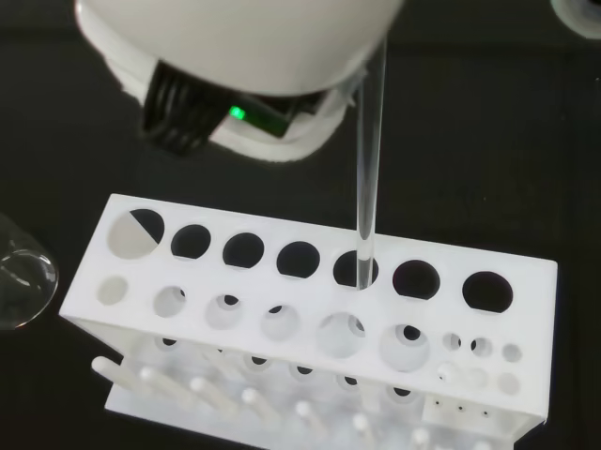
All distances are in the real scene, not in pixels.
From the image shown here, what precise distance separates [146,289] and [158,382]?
0.05m

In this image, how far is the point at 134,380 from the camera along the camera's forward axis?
1.044 ft

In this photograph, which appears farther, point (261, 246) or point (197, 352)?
point (261, 246)

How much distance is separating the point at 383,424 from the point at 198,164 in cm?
22.6

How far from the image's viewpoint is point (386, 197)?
0.39 meters

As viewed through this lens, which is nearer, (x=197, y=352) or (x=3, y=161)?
(x=197, y=352)

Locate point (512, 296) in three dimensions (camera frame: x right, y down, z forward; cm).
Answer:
(9.5, 3.2, 26.1)

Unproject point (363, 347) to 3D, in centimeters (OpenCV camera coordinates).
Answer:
(2.7, 5.5, 25.7)

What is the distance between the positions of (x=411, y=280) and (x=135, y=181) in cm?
21.5

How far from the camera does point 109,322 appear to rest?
0.28 m

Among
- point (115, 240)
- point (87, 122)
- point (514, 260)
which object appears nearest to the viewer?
point (514, 260)

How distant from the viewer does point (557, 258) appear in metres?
0.36

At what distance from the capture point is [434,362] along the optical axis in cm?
25.0

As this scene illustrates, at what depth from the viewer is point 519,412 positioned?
23.8 centimetres

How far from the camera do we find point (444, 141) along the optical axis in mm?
408

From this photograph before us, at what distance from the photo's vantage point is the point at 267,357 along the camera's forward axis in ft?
0.87

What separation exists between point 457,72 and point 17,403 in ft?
1.24

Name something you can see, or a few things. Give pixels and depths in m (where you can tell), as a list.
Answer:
- white test tube rack (310, 309): 0.268 m
- clear glass rod (369, 158)
- clear empty beaker (20, 277)
